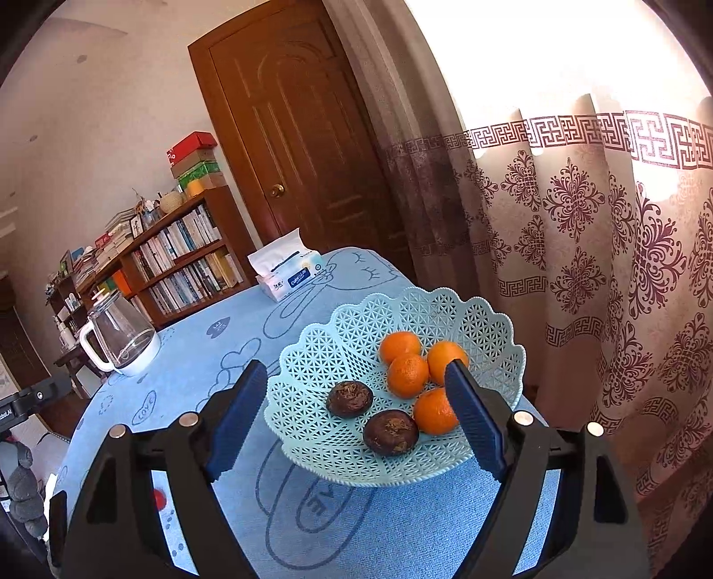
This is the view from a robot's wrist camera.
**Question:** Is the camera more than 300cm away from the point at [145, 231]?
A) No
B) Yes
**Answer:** A) No

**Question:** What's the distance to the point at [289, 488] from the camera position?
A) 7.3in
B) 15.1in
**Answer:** A) 7.3in

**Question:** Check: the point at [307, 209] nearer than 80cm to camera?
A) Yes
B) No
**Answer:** B) No

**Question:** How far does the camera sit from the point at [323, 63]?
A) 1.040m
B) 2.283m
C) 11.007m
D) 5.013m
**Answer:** A) 1.040m

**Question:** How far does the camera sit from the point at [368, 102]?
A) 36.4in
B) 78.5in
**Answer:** A) 36.4in

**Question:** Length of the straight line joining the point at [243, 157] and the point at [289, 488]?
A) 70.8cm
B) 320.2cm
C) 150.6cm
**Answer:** C) 150.6cm

